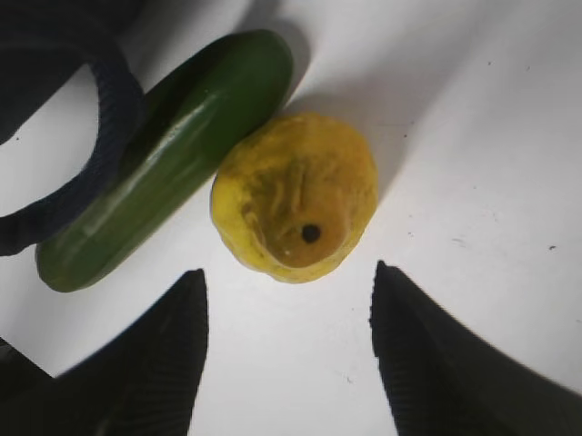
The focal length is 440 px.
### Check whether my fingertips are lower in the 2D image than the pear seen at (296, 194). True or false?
True.

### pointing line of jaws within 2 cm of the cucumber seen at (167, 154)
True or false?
False.

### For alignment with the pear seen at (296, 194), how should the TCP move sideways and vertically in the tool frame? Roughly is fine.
Right: 0 cm and up: 1 cm.

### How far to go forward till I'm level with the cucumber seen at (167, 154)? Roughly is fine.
8 cm.

